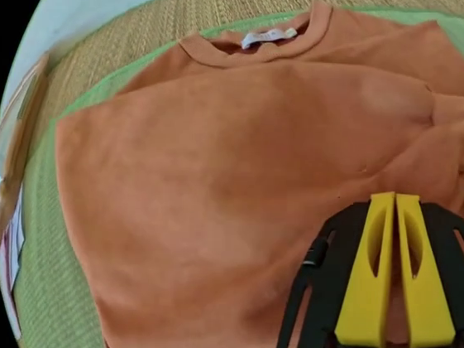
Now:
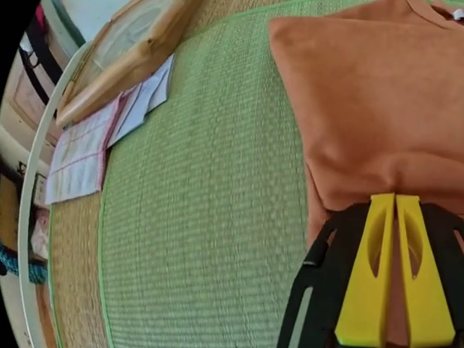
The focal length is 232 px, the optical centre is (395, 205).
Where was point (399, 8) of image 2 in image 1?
[175, 61]
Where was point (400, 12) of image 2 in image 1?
[177, 64]
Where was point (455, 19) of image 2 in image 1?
[242, 49]
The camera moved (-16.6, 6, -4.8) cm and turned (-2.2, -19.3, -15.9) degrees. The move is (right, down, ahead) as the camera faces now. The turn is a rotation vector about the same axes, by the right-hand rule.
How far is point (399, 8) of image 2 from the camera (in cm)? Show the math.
Match in image 1: (175, 61)
Lens distortion: too large to triangulate
Depth by eye: about 30.4 cm
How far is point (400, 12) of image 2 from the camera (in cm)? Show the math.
Match in image 1: (177, 64)
Lens distortion: too large to triangulate
Depth by eye: about 30.7 cm
